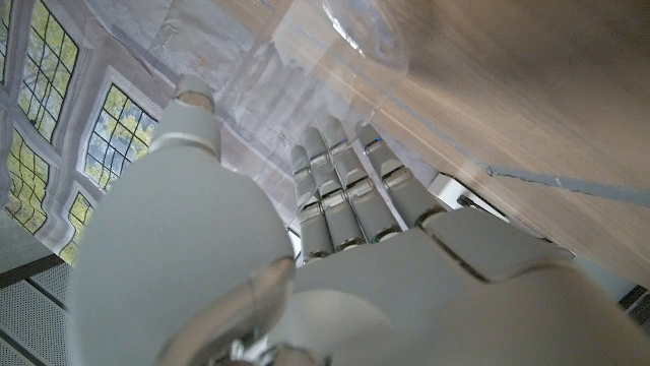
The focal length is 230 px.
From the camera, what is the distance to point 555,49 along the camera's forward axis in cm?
7.7

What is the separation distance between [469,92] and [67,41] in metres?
0.914

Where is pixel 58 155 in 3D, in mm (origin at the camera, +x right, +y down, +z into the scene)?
(-762, -90, 659)

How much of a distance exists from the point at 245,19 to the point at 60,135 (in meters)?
0.649

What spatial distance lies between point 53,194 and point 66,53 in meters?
0.397

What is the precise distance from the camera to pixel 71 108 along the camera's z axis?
0.616 m

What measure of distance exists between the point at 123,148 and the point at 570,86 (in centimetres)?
81.2

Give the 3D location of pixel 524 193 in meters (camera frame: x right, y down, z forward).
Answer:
(0.216, 0.005, 0.239)

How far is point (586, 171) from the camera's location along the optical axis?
127 millimetres

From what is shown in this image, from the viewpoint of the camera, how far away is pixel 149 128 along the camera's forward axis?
1.905 ft

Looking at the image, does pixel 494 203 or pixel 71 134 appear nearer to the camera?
pixel 494 203

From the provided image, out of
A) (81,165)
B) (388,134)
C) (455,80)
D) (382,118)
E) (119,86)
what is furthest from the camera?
(81,165)

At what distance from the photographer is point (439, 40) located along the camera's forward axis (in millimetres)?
113

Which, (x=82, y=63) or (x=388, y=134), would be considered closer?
(x=388, y=134)

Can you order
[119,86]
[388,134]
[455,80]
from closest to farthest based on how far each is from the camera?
[455,80] < [388,134] < [119,86]

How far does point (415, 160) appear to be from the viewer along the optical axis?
1.711ft

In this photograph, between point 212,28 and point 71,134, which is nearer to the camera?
point 212,28

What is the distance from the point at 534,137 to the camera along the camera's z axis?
0.132m

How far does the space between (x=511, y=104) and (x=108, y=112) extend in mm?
824

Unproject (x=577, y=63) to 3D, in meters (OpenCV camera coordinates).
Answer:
(0.086, -0.038, 0.075)

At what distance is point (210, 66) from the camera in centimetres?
54.0

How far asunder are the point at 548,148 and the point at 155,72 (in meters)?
0.727

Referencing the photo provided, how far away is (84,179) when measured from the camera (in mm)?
661
